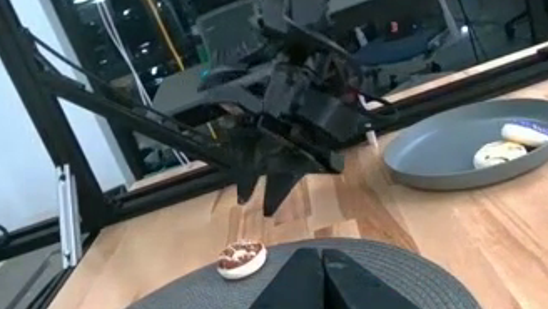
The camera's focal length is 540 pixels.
How far into the scene is the spot at pixel <426, 141>, counting from the camera? 65.2 cm.
How far into the scene is the spot at pixel <101, 92>, counting from the camera? 77.0 cm.
Tell which is farther away: the spot at pixel <324, 263> or the spot at pixel <485, 216>. The spot at pixel <485, 216>.
Is the spot at pixel <253, 182> nearer than 100 cm to the camera or not? (Y/N) Y.
how far away is the spot at pixel <390, 248> from the camera in this shot 46.4 cm.
Estimate the camera's range to the spot at pixel <385, 238>. 48.4 cm.
